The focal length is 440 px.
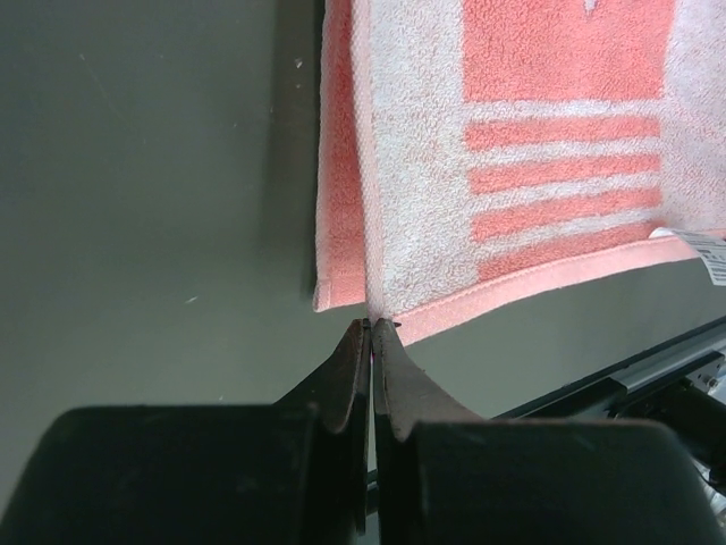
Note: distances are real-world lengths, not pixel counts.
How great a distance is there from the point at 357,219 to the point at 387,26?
0.071 m

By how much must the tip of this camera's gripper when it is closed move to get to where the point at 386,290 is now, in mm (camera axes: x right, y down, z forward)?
(5, -13, 15)

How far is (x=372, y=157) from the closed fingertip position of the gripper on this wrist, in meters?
0.062

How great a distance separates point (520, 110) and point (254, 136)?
11.3 cm

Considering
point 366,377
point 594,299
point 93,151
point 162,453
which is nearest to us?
point 162,453

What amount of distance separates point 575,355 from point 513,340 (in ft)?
0.285

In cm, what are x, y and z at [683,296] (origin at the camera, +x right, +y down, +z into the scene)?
(28.2, 2.1, 39.3)

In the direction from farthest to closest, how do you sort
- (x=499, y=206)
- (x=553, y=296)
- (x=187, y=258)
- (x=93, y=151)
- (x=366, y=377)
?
(x=553, y=296) > (x=499, y=206) > (x=187, y=258) > (x=93, y=151) > (x=366, y=377)

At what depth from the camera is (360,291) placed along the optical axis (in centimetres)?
19.7

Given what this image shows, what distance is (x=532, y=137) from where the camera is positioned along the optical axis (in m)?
0.197

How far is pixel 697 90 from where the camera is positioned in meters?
0.238

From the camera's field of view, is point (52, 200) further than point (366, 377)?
Yes

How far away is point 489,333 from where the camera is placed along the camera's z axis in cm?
26.9

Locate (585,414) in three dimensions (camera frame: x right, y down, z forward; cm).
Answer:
(19.4, 12.7, 39.3)

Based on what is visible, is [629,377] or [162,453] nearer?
[162,453]

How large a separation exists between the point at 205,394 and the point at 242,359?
2.1cm

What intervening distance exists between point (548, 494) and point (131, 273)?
0.155 metres

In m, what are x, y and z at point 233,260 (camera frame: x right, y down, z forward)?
(-0.051, -0.005, 0.168)

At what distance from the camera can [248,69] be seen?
0.469 ft

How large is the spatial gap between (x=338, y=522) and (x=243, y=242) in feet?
0.401

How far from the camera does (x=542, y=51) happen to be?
186mm

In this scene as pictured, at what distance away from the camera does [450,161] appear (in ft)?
0.587

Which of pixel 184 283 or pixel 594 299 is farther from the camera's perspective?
pixel 594 299

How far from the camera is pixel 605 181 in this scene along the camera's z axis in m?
0.229

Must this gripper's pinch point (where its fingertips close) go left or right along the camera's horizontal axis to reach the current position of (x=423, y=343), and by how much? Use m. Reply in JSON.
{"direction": "right", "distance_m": 0.029}

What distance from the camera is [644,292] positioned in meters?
0.350

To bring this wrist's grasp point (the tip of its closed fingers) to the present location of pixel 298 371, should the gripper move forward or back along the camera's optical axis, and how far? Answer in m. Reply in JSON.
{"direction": "forward", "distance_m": 0.058}
